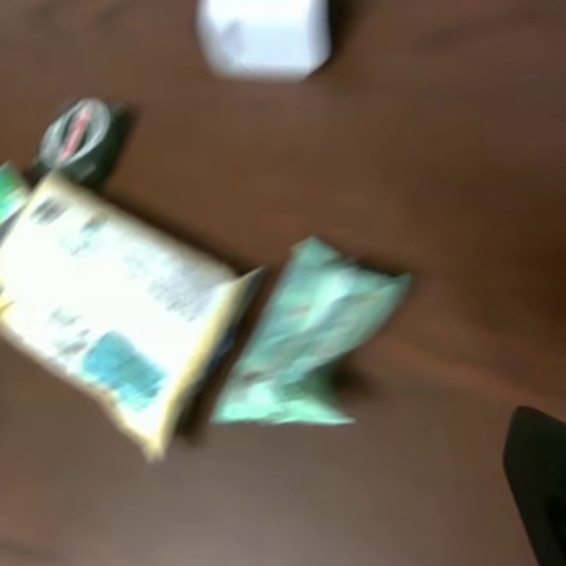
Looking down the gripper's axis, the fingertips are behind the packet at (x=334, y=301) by 0.189 metres.
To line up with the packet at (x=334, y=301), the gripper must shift right.
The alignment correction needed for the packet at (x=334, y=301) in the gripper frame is 0.058 metres right and 0.060 metres down.
